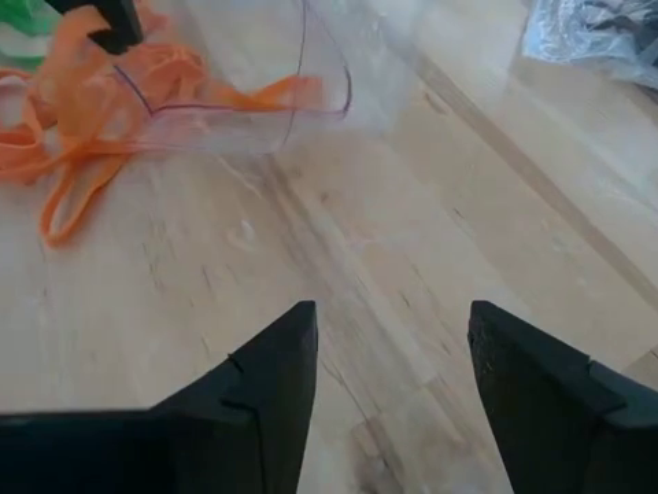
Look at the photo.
Tell me the distance between the point at (436, 238) and the point at (644, 77). Use centimeters. Answer: 14.8 centimetres
depth from camera for the point at (113, 228)
Use centimeters. Answer: 17.9 centimetres
Is the point at (436, 238) farther from the camera than the point at (531, 54)? Answer yes or no. Answer: No
What's the z-distance of the point at (595, 471) from the camera (centimeters)? Answer: 5.9 centimetres
